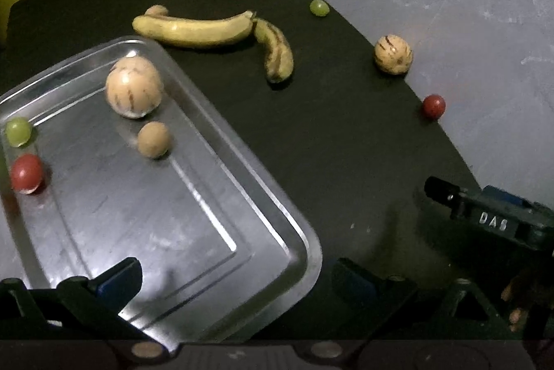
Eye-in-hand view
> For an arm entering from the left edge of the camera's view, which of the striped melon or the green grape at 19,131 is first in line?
the green grape
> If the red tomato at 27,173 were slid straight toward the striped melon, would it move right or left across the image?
right
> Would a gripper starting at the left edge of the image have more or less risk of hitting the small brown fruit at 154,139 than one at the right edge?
more
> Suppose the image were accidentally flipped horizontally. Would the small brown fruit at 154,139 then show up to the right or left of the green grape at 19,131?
left
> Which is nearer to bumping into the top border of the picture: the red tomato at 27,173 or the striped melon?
the striped melon
